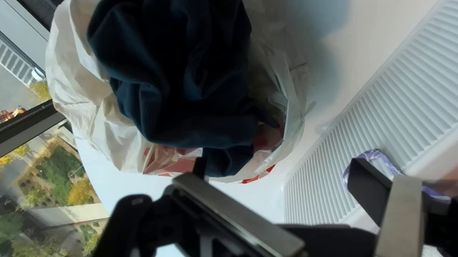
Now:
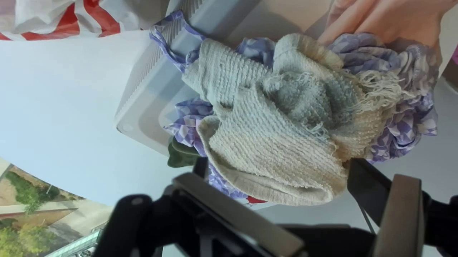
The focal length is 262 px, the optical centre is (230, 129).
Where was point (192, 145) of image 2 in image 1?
out of view
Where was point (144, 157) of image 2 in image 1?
out of view
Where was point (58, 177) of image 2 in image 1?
out of view
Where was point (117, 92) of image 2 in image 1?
[265, 208]
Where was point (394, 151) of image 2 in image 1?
out of view
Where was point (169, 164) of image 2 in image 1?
out of view
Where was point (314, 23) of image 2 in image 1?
out of view
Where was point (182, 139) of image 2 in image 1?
out of view
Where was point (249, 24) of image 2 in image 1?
out of view
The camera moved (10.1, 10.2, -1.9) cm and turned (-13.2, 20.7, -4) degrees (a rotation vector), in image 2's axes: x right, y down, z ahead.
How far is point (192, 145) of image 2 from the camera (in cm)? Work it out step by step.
Same point in image 1: out of view, so can't triangulate
Depth by eye ≈ 35.5 cm
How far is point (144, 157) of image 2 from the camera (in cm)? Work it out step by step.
Same point in image 1: out of view, so can't triangulate
Depth by eye ≈ 64.8 cm
